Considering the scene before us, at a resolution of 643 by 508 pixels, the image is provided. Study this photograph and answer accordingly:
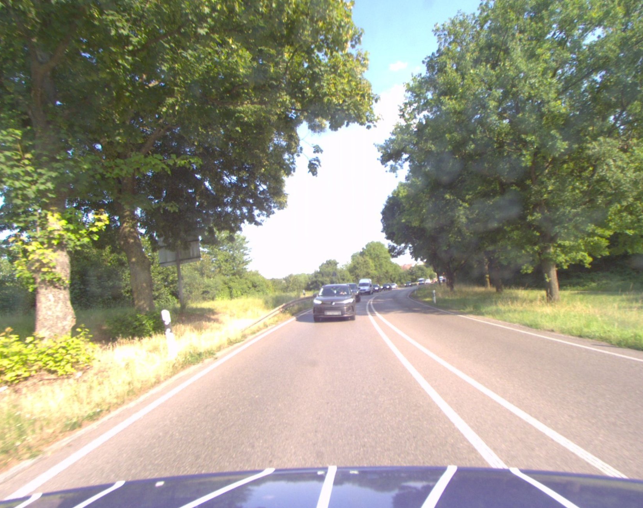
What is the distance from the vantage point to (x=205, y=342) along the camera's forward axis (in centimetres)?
910

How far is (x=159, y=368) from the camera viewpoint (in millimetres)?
6787

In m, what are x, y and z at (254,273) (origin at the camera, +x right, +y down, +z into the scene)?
(-7.88, 2.47, 41.93)

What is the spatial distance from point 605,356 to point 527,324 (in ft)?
18.0

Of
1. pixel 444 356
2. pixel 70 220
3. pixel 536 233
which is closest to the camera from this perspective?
pixel 70 220

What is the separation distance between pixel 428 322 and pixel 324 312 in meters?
4.28

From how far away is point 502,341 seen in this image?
927 centimetres

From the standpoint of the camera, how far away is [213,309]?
18.1 m

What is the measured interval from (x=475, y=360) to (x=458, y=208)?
18288 millimetres

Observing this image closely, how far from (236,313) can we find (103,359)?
416 inches

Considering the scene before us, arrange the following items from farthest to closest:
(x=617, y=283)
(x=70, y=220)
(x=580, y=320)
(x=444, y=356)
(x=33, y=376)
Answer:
(x=617, y=283) → (x=580, y=320) → (x=444, y=356) → (x=70, y=220) → (x=33, y=376)

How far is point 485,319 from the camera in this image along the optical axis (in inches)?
589

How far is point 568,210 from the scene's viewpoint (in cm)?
1357

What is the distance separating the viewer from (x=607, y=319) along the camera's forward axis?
38.3 ft

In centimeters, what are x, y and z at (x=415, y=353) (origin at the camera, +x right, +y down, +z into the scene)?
(223, 236, 808)

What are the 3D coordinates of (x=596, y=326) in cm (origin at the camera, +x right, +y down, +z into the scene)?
(829, 218, 1018)

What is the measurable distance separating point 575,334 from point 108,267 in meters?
25.7

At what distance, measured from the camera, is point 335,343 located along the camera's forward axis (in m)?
9.97

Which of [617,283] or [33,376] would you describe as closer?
[33,376]

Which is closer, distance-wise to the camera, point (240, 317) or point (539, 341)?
point (539, 341)

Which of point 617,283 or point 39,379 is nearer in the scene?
point 39,379

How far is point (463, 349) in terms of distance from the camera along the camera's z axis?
8.32 metres

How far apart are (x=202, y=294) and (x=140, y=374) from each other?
1195 inches
